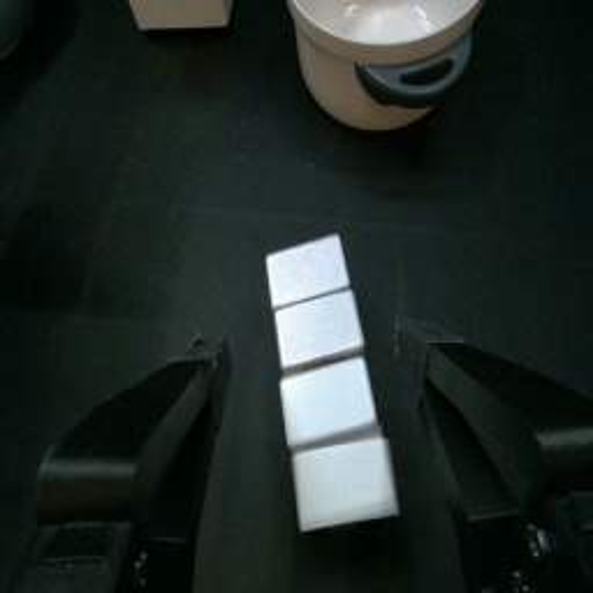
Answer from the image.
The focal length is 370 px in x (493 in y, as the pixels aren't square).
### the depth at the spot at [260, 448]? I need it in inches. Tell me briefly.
Estimated at 6.8 in.

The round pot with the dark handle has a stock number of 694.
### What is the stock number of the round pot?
The round pot's stock number is 694.

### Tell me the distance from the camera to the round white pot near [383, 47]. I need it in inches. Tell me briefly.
7.0 in, roughly.

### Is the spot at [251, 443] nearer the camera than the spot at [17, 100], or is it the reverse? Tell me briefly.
The spot at [251, 443], by the look of it.

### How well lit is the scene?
Dim, with a dark background

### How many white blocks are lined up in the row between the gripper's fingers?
There are four white blocks in the row.

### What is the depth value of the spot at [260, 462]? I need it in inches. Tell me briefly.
Its depth is about 6.7 in.

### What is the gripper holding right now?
Nothing

